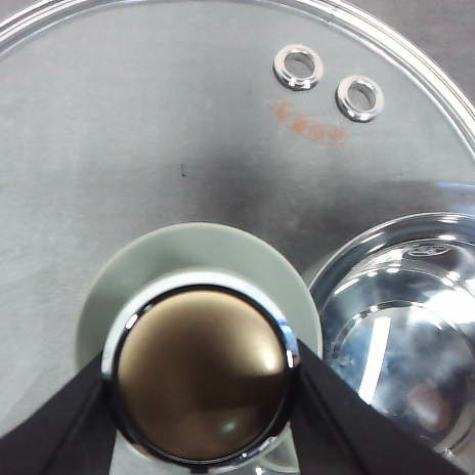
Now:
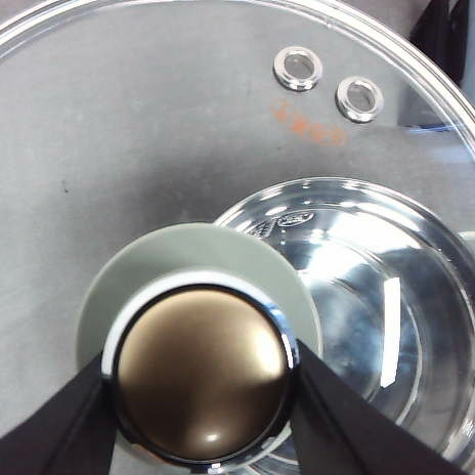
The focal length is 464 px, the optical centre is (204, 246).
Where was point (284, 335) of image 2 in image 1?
moved
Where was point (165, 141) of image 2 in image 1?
[286, 145]
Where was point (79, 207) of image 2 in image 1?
[192, 192]
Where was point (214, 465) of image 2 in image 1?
moved
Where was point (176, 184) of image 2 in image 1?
[290, 189]
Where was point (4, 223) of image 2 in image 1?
[119, 194]
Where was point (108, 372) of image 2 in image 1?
on the gripper
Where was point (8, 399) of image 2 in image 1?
hidden
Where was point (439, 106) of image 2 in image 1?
moved
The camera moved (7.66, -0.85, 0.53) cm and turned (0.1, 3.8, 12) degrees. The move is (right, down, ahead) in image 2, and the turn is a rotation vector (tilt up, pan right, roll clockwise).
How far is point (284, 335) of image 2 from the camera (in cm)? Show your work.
Match in image 1: it moved, so can't triangulate
Depth by eye ≈ 10.4 cm
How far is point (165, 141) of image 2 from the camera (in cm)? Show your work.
Match in image 1: (286, 145)
Lens distortion: small
With the camera's turn undone = (286, 145) rotated by (-0.1, -3.8, -12) degrees = (232, 135)
Parallax in x = 232 − 165 = 67 px
Pixels from centre = 232 − 204 = 28 px
Depth = (focal length × move right − pixels from centre × move ahead) ÷ parallax = (464 × 7.66 − 28 × 0.53) ÷ 67 = (3554.24 − 14.84) ÷ 67 = 3539.4 ÷ 67 = 52.8 cm
